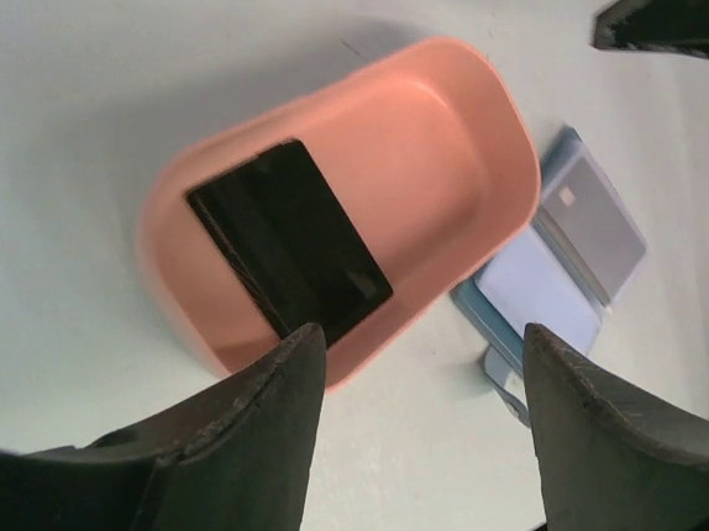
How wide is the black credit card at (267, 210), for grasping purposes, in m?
It's about 0.057 metres across.
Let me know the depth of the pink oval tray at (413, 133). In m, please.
I'd say 0.284 metres.
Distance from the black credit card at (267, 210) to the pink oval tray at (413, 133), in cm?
Around 9.5 centimetres.
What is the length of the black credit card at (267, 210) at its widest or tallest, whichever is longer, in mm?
around 86 millimetres
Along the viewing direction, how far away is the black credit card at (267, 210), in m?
Looks like 0.228 metres.
